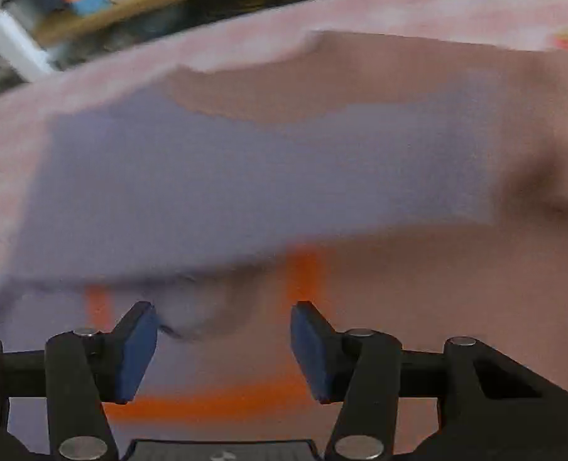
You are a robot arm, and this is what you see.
Q1. Report the depth value at the spot at <455, 227>. I need it in centimeters.
A1. 19.9

Q2. How far back from the lens is the spot at <255, 127>? I need it in centimeters.
A2. 27.8

Q3. How far does the camera sit from the spot at <180, 104>? I need it in centimeters.
A3. 31.9

Q4. The spot at <455, 227> to the spot at <297, 210>, how far? I need it in centimeters.
A4. 7.8

Q5. So how far is the spot at <180, 104> from the spot at <184, 127>? I need it in centimeters.
A5. 2.8

Q6. The spot at <90, 207> and the spot at <386, 437>: distance? I need it in centimeters.
A6. 27.4

Q7. Which one is more distant from the lens: the spot at <90, 207> or the spot at <386, 437>?
A7. spot at <90, 207>

Q8. Could you estimate how far the spot at <184, 127> is from the camera? I need it in centimeters.
A8. 30.3

